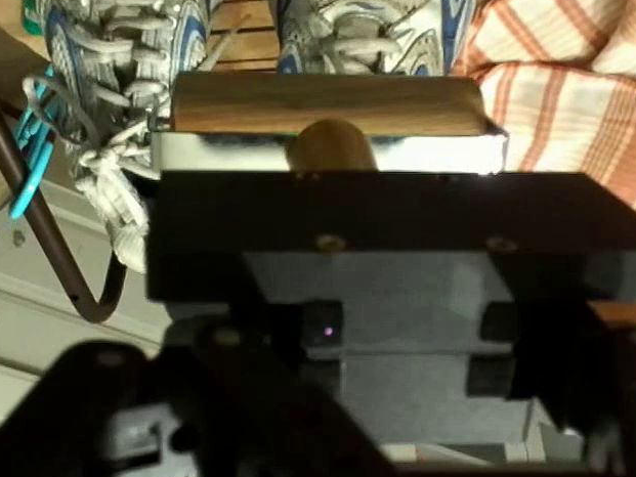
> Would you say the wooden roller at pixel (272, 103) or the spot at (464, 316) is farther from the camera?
The wooden roller at pixel (272, 103)
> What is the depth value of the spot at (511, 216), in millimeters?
~147 millimeters
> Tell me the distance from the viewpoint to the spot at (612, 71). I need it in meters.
~0.448 meters
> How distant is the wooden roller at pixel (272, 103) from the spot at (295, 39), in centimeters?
~17.6 centimeters
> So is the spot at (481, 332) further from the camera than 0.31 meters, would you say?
No
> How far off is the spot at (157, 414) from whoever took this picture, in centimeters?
~11.4 centimeters
